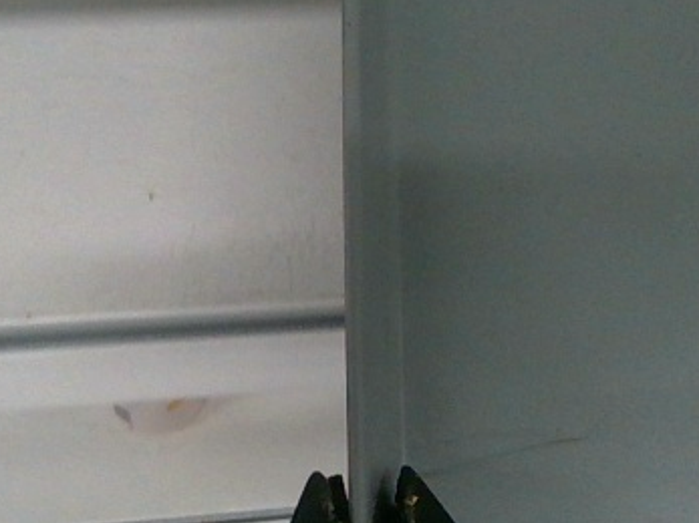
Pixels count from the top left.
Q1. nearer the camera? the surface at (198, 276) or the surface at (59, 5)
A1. the surface at (198, 276)

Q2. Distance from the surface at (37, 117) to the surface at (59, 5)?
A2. 5.6 cm

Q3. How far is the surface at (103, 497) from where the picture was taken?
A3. 50.7 cm

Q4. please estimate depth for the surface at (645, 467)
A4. 11.1 cm

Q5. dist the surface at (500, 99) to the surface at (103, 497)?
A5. 45.6 cm

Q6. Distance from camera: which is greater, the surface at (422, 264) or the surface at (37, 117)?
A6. the surface at (37, 117)

